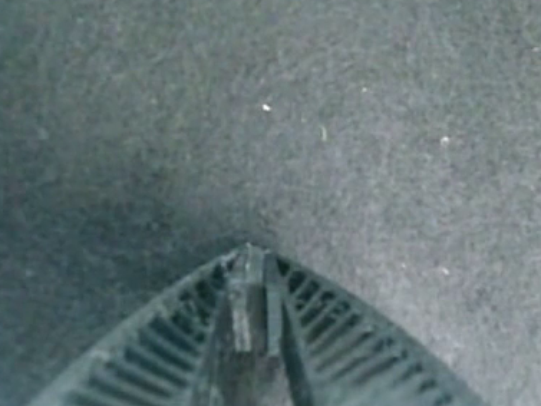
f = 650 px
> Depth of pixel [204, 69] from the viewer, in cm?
The depth is 14.2 cm.
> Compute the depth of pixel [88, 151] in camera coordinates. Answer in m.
Depth: 0.139 m.
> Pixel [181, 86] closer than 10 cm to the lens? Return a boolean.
false
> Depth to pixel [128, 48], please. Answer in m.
That's 0.140 m.
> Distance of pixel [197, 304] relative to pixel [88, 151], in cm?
Around 4.7 cm, point to point.
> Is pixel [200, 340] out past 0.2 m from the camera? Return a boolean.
false
